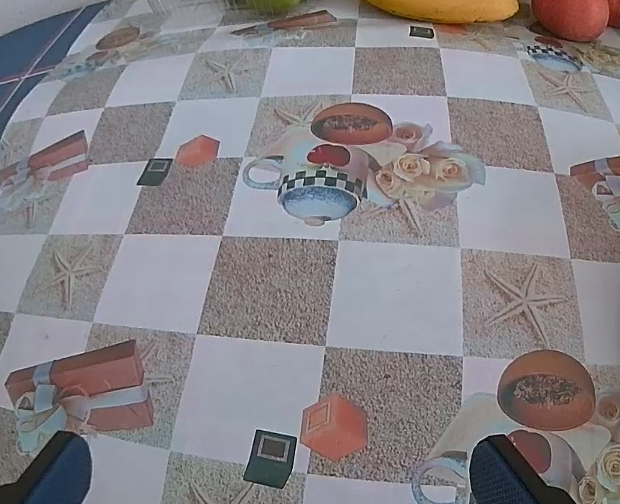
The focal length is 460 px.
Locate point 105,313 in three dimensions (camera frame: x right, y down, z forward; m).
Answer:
(-0.116, 0.033, 0.242)

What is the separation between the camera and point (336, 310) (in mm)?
227

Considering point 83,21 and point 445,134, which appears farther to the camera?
point 83,21

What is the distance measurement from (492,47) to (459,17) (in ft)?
0.135

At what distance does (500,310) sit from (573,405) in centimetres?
6.1

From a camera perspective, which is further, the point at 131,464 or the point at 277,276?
the point at 277,276

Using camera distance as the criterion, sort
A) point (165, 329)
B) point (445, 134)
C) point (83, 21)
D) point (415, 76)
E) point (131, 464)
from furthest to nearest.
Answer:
point (83, 21) → point (415, 76) → point (445, 134) → point (165, 329) → point (131, 464)

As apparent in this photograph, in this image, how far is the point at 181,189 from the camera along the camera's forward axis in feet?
0.935

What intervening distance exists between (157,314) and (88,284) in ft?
0.185

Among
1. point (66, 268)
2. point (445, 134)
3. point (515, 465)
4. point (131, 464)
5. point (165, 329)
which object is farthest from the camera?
point (445, 134)

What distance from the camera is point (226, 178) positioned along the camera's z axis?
28.5 centimetres

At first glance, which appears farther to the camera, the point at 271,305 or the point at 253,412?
the point at 271,305

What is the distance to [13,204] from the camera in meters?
0.305

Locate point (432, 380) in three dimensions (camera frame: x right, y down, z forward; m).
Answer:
(0.058, 0.059, 0.202)

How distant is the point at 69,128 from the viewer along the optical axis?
0.338m

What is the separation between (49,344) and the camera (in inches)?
9.24

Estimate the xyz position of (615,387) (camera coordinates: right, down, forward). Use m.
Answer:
(0.155, 0.063, 0.187)

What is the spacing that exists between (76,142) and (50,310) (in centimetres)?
15.2

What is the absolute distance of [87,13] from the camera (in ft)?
1.592

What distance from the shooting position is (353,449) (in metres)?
0.188

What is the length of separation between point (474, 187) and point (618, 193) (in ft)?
0.334

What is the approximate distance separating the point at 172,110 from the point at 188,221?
11.2cm

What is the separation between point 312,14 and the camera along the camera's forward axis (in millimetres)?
388
